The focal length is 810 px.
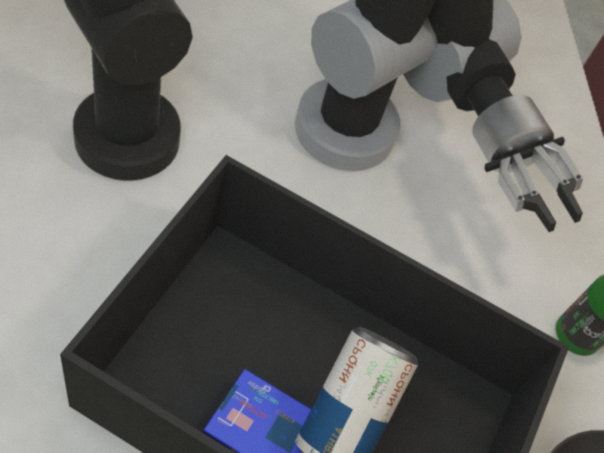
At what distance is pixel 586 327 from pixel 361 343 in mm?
292

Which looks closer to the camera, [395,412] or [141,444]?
[141,444]

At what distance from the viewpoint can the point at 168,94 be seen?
1.00 m

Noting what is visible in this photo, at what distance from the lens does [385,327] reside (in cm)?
86.9

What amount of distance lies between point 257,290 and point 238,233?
2.76 inches

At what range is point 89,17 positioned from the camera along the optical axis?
752 millimetres

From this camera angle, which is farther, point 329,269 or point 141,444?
point 329,269

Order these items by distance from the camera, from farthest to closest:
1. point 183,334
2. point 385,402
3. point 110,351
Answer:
1. point 183,334
2. point 110,351
3. point 385,402

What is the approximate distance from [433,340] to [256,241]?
0.718 feet

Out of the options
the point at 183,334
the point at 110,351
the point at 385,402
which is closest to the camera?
the point at 385,402

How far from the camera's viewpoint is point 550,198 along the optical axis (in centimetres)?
101.4

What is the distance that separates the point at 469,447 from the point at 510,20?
0.47 metres

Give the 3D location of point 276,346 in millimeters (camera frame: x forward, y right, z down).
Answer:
(835, -26, 124)

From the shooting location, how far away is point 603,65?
1.51m

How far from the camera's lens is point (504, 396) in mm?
849

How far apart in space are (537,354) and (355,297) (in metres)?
0.20

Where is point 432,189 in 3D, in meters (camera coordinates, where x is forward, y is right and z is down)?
(0.990, 0.160, -0.046)

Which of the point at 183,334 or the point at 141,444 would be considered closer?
the point at 141,444

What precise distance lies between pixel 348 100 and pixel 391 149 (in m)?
0.11

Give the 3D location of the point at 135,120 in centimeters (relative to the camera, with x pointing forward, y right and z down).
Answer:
(86.7, -17.9, -11.4)

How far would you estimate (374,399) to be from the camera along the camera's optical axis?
0.69m

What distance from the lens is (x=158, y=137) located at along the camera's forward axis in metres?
0.92

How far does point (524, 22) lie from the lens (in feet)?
3.92
